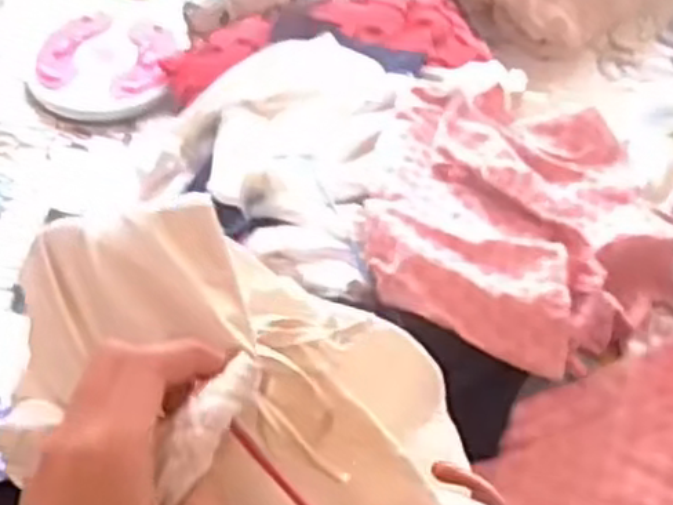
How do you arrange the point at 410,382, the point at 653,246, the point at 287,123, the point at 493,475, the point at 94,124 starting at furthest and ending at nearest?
the point at 94,124 → the point at 287,123 → the point at 653,246 → the point at 493,475 → the point at 410,382

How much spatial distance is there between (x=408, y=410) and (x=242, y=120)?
1.882 feet

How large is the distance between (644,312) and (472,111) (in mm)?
343

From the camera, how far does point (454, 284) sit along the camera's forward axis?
36.49 inches

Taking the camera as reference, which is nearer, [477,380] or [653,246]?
[477,380]

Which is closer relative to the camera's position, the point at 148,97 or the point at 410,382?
the point at 410,382

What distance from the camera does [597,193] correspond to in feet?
3.680

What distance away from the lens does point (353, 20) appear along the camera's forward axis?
1.381 metres

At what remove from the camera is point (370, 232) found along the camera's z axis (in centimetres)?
99.3

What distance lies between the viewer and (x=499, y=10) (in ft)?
5.004

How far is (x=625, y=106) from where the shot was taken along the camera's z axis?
1459 mm

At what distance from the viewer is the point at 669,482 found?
35.10 inches

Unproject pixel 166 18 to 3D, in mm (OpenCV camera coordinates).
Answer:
(-272, -372, 1574)

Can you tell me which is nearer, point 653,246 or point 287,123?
point 653,246

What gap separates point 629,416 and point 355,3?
0.744 meters

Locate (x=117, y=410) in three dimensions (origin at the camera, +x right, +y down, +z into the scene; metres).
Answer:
(-0.077, 0.055, 0.337)

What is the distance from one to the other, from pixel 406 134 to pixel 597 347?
33.4 cm

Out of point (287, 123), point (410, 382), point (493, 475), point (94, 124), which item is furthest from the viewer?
point (94, 124)

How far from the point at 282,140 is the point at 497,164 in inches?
10.23

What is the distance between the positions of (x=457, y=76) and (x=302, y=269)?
454 millimetres

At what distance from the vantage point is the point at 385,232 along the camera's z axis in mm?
971

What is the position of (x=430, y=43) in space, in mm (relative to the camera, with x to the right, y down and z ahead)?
(130, -286, 1357)

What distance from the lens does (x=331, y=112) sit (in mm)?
1205
